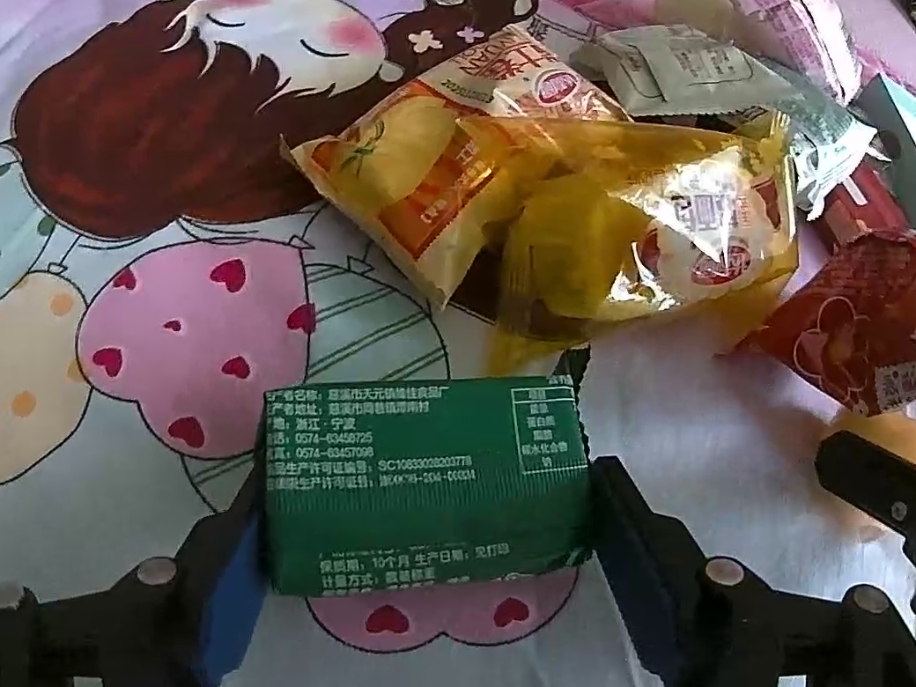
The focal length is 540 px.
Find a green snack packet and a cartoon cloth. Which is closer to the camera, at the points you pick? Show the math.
Green snack packet: pixel (390, 483), depth: about 10.0 cm
Cartoon cloth: pixel (38, 304), depth: about 12.2 cm
Depths: 10.0 < 12.2
Closer: green snack packet
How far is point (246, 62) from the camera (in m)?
0.176
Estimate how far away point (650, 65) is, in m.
0.162
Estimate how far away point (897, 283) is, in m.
0.099
